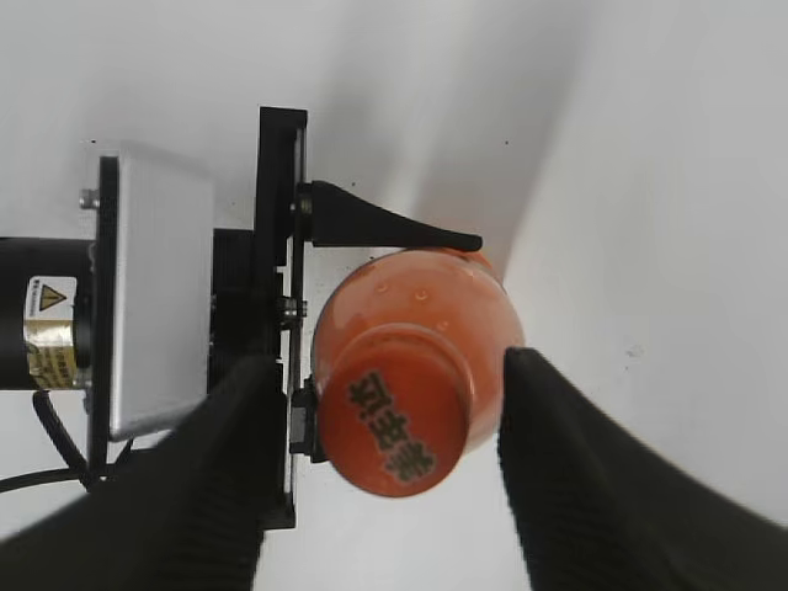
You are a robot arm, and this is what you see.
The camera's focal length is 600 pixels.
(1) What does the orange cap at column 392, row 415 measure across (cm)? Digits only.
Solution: 2.9
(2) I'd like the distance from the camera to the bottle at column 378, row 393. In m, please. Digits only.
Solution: 0.116
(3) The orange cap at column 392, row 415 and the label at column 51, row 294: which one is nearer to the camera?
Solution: orange cap
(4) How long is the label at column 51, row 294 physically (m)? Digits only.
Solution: 0.041
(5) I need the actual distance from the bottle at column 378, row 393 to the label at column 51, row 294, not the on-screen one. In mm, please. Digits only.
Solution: 151
